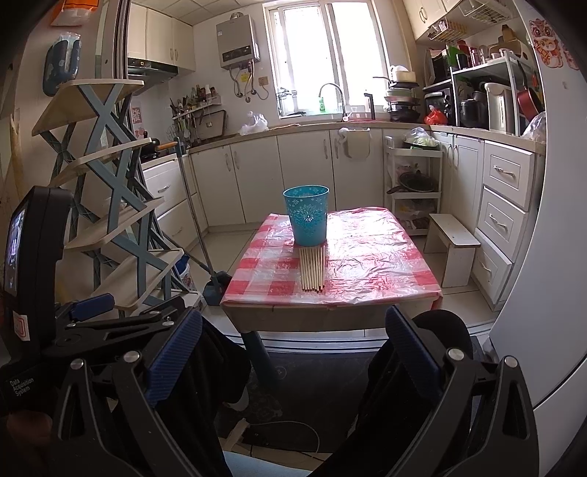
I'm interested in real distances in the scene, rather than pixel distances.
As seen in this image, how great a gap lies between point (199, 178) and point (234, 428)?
1.756 meters

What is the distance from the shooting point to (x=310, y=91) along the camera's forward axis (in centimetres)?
175.2

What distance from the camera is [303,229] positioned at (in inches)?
25.75

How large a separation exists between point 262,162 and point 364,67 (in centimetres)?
138.0

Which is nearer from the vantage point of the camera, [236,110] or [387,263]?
[387,263]

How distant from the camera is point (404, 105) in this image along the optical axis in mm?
1445

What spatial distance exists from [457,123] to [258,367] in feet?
5.813

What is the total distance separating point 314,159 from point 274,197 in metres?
0.428

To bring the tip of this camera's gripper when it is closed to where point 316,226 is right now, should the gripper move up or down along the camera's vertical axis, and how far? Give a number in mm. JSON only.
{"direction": "up", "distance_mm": 94}

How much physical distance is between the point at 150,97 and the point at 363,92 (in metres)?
2.111

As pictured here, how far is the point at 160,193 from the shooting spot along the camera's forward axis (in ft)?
4.290

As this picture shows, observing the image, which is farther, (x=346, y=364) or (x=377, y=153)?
(x=377, y=153)

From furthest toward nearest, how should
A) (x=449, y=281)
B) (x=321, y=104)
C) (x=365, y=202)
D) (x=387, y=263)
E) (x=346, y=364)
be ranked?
(x=321, y=104), (x=365, y=202), (x=449, y=281), (x=346, y=364), (x=387, y=263)

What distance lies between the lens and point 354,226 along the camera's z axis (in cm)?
75.0

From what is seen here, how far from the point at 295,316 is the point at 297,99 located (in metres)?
2.047

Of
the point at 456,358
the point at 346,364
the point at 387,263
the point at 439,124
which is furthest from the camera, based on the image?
the point at 439,124

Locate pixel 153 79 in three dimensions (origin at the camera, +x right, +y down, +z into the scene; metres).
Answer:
(-1.163, -1.391, 1.212)

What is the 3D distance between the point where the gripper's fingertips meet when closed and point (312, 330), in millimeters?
399

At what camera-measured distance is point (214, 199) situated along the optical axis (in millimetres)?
1797

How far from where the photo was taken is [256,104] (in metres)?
1.825

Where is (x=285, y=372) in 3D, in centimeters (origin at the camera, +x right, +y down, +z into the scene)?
(-3.0, 46.7, 73.7)

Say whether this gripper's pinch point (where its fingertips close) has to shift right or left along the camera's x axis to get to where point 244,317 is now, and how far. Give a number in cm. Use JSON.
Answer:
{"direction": "left", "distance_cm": 11.6}

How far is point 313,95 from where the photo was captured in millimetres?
1768

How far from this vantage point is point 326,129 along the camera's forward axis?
1394 mm

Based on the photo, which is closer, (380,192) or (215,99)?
(380,192)

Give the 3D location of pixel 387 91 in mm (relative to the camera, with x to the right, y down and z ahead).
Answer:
(771, -1273, 1411)

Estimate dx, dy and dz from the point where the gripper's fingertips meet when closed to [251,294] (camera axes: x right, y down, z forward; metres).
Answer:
(-0.098, 0.074, 0.373)
